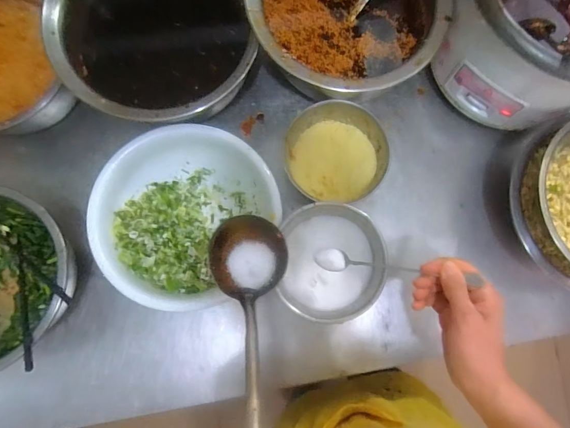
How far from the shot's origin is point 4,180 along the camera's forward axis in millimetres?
629

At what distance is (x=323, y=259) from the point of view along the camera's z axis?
18.15 inches

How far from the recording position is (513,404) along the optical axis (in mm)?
341

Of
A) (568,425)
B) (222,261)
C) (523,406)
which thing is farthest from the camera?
(568,425)

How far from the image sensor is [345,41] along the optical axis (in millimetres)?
541

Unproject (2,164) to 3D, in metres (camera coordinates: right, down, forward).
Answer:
(-0.429, -0.076, 0.631)

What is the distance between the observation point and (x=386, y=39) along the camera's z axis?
540mm

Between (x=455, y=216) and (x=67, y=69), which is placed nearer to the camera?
(x=67, y=69)

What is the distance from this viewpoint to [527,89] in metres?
0.481

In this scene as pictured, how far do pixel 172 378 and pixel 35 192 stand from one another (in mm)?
355

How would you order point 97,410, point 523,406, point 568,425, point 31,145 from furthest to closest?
point 568,425 > point 31,145 > point 97,410 > point 523,406

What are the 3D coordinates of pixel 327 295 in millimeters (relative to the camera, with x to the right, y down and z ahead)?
(60, 114, 534)

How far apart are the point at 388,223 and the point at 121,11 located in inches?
19.75

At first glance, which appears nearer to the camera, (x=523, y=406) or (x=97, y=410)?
(x=523, y=406)

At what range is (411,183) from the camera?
1.966 ft

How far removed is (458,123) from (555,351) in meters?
1.155

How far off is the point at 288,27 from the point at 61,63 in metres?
0.295

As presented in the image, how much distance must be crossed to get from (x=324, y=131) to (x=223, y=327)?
33.5cm

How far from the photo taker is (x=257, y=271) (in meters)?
0.472

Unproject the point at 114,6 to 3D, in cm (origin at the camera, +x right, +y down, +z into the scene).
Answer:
(-24.0, -29.5, 57.2)

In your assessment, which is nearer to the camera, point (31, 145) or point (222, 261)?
point (222, 261)

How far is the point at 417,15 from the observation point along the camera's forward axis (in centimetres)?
54.2

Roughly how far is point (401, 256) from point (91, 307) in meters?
0.464
